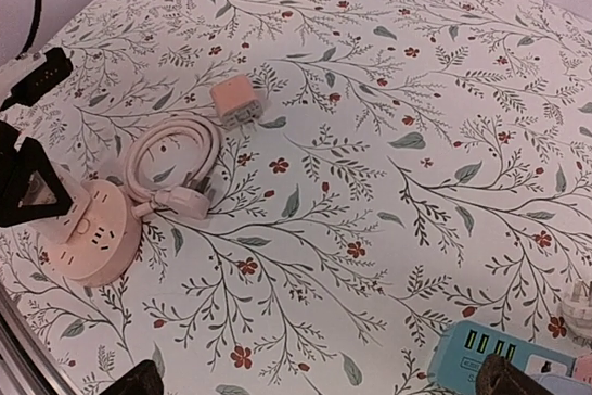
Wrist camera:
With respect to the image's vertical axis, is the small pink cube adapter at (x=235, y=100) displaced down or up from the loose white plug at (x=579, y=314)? up
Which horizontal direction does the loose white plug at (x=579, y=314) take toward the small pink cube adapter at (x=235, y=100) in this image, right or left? left
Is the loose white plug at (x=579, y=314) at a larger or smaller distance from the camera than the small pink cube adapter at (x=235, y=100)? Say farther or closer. closer
